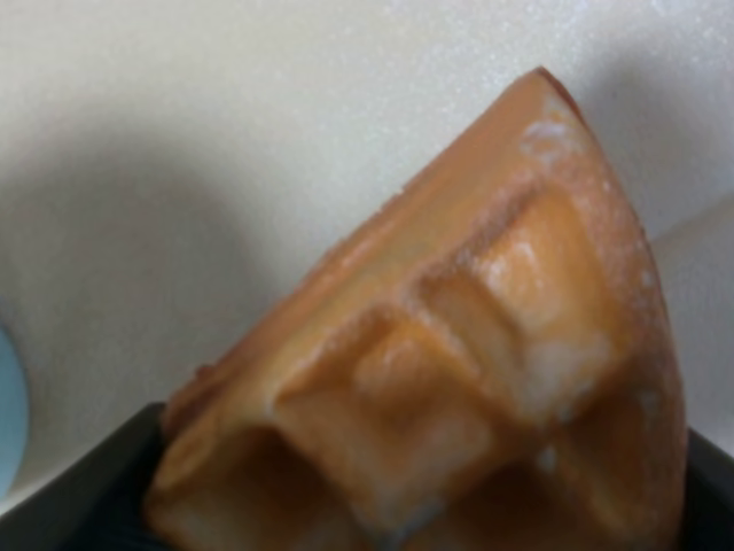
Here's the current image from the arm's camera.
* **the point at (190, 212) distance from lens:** 0.151 m
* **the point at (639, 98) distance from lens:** 0.147 m
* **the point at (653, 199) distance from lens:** 0.151 m
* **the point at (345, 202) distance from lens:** 0.151 m
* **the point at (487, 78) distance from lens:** 0.146 m
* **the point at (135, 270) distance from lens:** 0.154 m
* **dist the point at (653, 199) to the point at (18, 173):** 0.136 m
